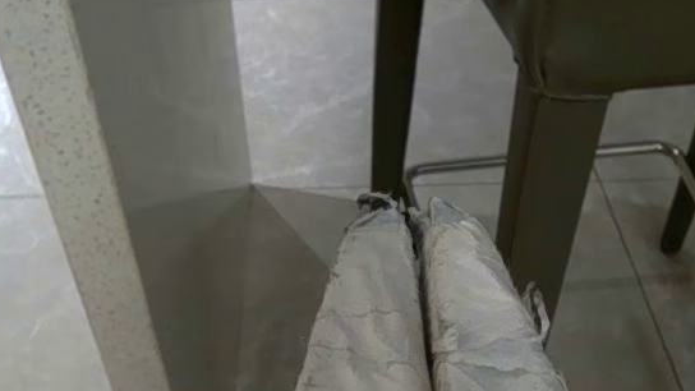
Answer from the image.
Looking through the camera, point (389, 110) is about 91.3 cm away.
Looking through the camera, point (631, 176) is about 124.0 cm away.
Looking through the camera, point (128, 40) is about 49.0 cm away.
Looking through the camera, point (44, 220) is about 116.2 cm away.
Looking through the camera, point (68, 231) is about 47.6 cm away.
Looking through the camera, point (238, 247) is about 103.5 cm away.
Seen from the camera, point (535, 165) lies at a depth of 46.7 cm.
